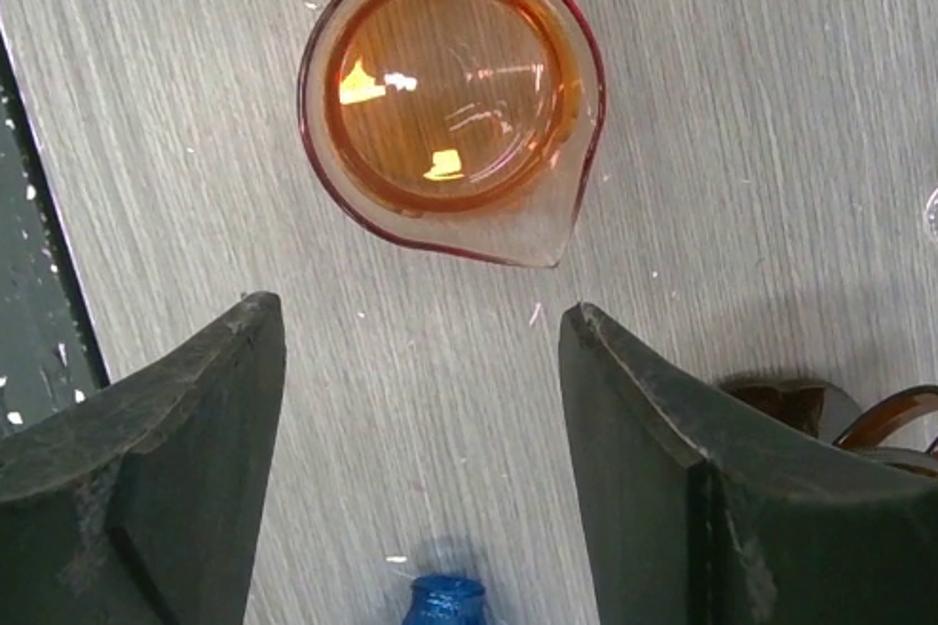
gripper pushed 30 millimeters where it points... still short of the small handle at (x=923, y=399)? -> Yes.
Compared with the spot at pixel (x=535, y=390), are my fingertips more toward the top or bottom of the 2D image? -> Top.
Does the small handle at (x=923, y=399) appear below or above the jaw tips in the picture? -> Below.
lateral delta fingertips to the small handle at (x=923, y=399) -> 6.9 inches right.
